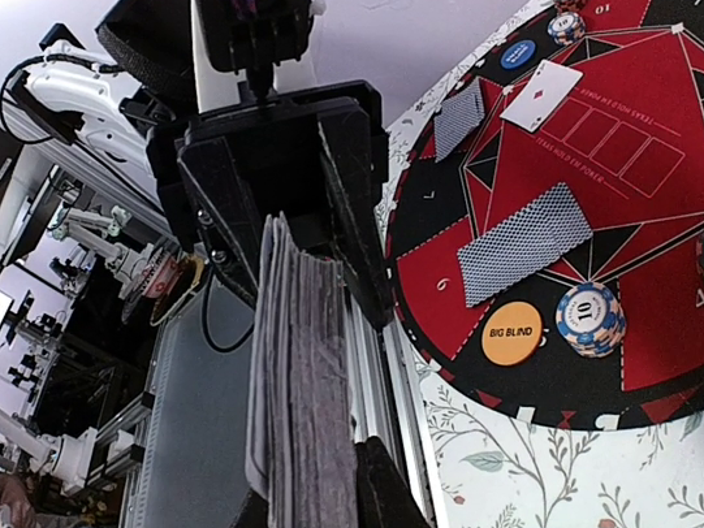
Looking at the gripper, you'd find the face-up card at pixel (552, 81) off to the right in this shot.
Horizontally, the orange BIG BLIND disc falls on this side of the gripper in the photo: right
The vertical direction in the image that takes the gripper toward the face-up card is up.
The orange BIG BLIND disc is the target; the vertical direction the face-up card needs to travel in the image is down.
